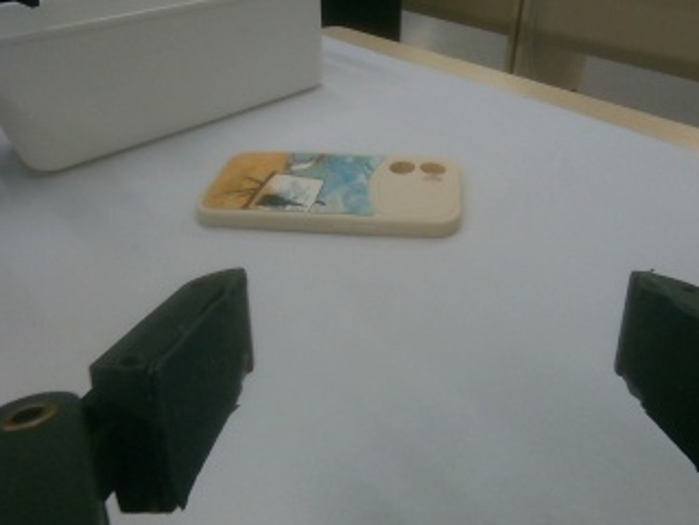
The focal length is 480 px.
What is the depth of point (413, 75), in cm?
49.6
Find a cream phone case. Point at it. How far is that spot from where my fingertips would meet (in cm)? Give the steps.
Where the fingertips would meet: pixel (427, 289), depth ≈ 11.2 cm
Cream phone case: pixel (302, 191), depth ≈ 30.8 cm
Ahead = object depth - fingertip depth = 30.8 - 11.2 = 19.6 cm
Right of the fingertips ≈ -6.6 cm
Down from the fingertips ≈ -5.2 cm
Distance = √(ahead² + right² + down²) = √(19.6² + (-6.6)² + (-5.2)²) = 21.3 cm
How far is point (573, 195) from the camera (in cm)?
32.6
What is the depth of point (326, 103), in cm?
44.2
